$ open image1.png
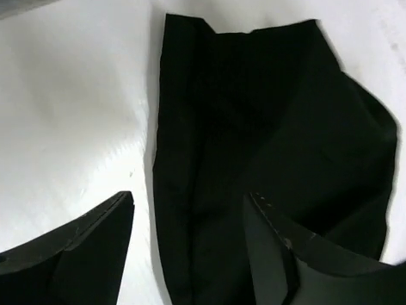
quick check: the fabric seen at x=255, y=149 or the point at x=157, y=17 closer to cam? The point at x=157, y=17
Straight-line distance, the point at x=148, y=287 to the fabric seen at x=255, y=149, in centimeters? Approximately 11.9 centimetres
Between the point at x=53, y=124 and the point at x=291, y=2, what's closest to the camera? The point at x=53, y=124
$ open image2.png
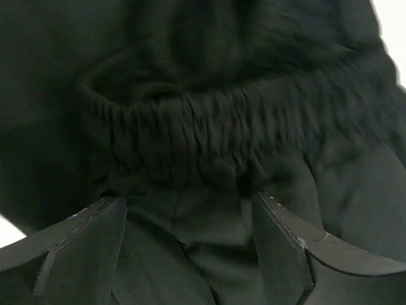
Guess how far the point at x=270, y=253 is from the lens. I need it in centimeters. Approximately 10.9 centimetres
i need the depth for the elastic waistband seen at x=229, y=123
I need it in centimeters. Approximately 14.4 centimetres
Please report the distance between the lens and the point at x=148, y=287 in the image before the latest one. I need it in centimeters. Approximately 22.7 centimetres
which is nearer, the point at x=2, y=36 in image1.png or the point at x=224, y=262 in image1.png The point at x=2, y=36 in image1.png
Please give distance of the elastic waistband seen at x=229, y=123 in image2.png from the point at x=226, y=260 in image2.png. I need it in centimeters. Approximately 6.1 centimetres
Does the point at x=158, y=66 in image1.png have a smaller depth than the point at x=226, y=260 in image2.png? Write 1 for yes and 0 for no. 0
